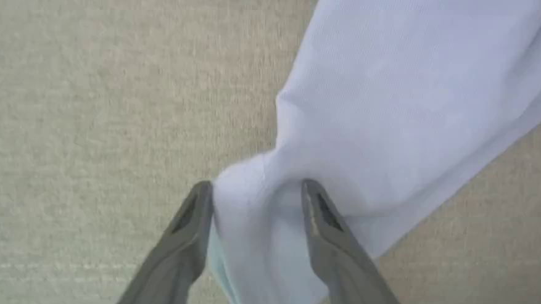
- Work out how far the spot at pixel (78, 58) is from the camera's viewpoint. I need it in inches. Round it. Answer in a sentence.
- The depth of the spot at pixel (78, 58) is 6 in.
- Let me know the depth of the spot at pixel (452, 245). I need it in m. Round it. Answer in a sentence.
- Along the camera's viewing axis, the spot at pixel (452, 245) is 0.17 m out.
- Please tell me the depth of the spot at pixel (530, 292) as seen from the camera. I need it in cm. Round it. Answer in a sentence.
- The depth of the spot at pixel (530, 292) is 17 cm.
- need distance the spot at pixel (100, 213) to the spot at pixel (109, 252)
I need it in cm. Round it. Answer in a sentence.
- The direct distance between the spot at pixel (100, 213) and the spot at pixel (109, 252) works out to 2 cm.
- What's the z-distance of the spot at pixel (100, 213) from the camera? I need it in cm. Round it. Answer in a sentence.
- From the viewpoint of this photo, the spot at pixel (100, 213) is 15 cm away.
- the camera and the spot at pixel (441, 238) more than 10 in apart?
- nope
